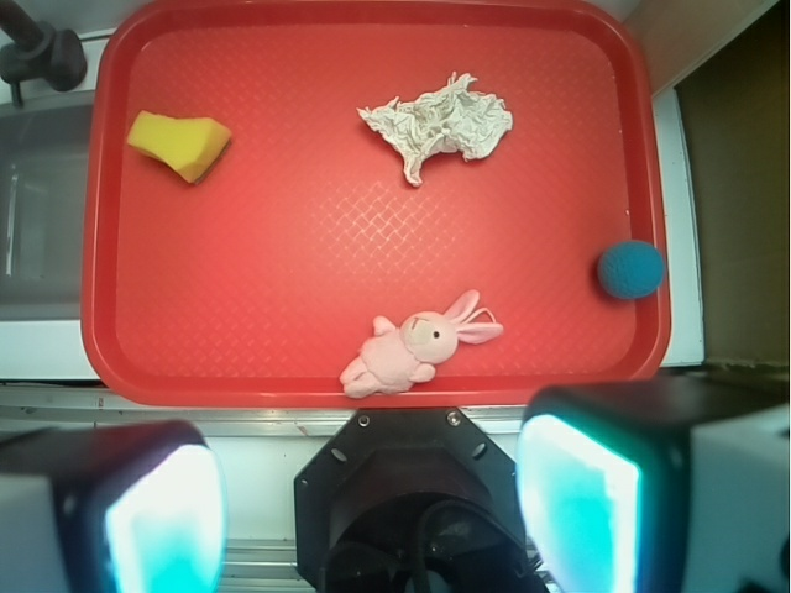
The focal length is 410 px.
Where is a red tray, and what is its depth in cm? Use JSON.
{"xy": [284, 334], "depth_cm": 28.1}
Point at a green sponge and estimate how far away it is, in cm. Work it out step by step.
Location: (179, 142)
Edge pixels: (141, 112), (216, 160)
Size in the image = √((216 - 141)² + (160 - 112)²) = 89 px
True size ≈ 5.9 cm
Depth = focal length · true size / size in the image = 410 · 5.9 / 89 = 27.2 cm
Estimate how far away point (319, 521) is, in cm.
25.2
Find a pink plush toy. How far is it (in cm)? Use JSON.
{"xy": [414, 346], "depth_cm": 25.3}
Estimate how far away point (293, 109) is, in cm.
29.1
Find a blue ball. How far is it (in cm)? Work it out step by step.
Location: (630, 269)
Edge pixels: (597, 271), (665, 271)
Size in the image = 665 - 597 = 68 px
True size ≈ 4.3 cm
Depth = focal length · true size / size in the image = 410 · 4.3 / 68 = 25.9 cm
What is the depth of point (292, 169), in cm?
28.8
